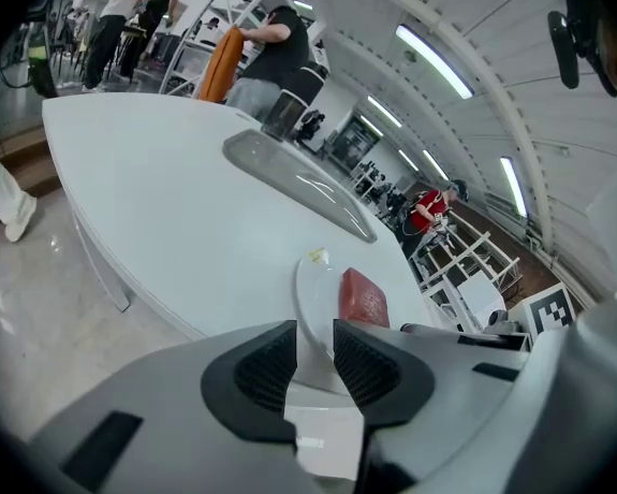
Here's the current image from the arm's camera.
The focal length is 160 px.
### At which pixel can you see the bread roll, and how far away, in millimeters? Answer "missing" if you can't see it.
missing

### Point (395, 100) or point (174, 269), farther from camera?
Point (395, 100)

